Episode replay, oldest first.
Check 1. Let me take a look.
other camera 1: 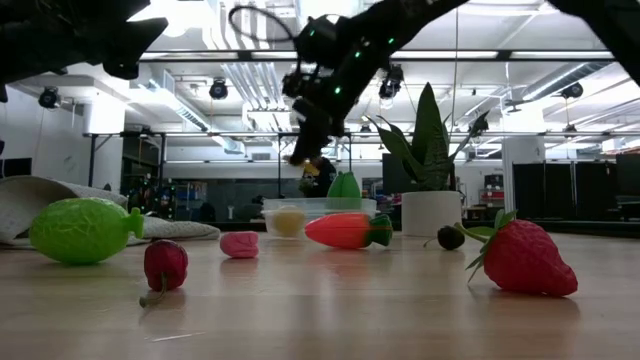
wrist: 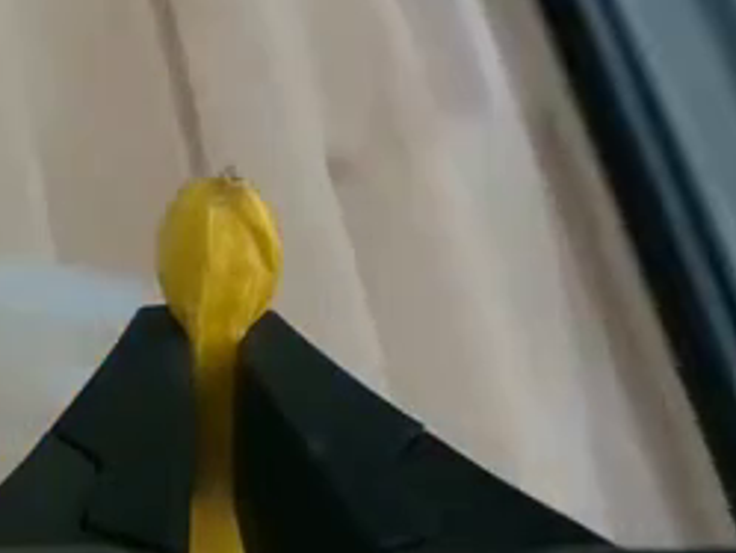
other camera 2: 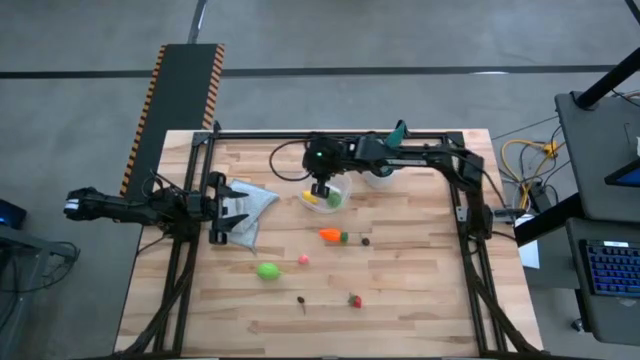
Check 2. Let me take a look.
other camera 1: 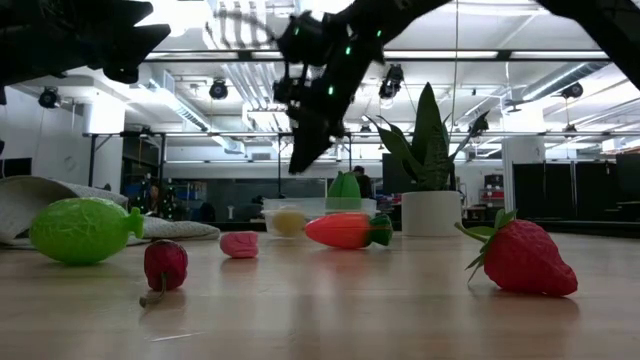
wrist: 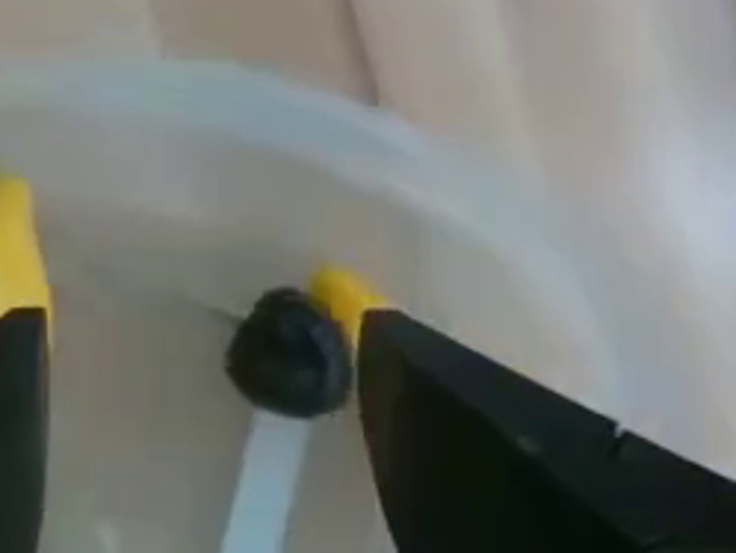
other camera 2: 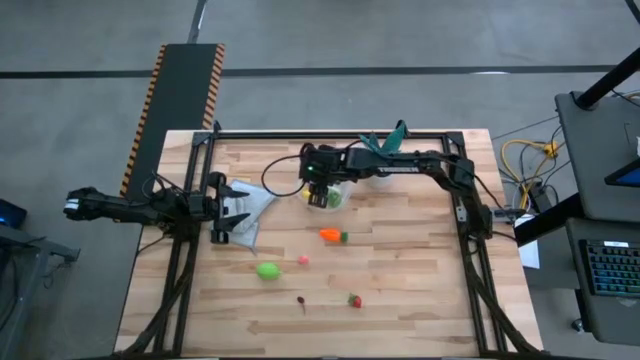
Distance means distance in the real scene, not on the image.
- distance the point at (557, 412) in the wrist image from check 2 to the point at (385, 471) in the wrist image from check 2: 2.6 cm.
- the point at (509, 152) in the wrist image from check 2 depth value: 24.2 cm.
